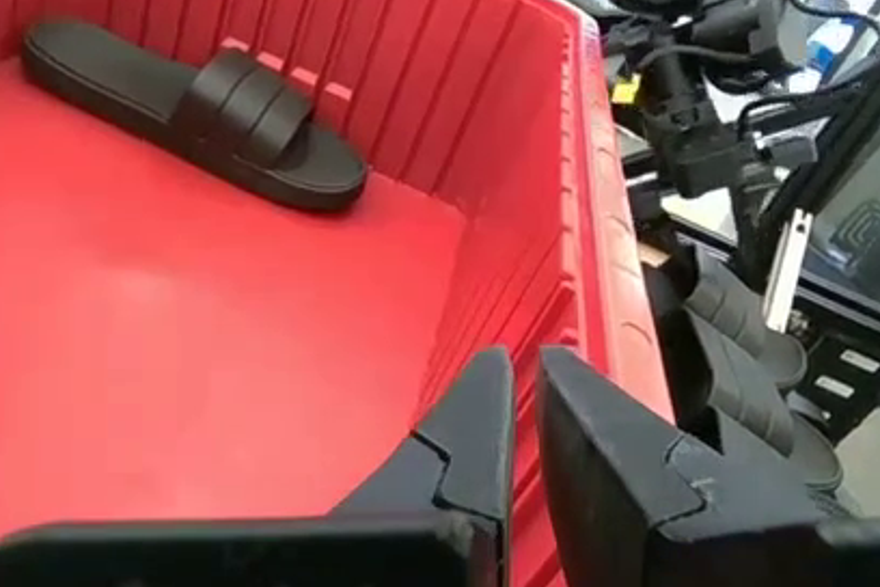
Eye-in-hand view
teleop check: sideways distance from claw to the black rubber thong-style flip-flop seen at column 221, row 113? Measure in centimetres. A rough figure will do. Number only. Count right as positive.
-16
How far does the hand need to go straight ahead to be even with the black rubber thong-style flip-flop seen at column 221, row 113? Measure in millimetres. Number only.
328
